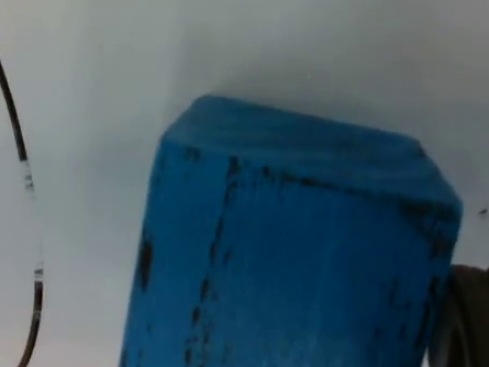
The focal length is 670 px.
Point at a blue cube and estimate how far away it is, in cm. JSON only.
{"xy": [288, 257], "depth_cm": 10.4}
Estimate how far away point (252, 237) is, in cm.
10.5
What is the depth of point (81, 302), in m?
0.169
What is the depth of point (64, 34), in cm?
15.6
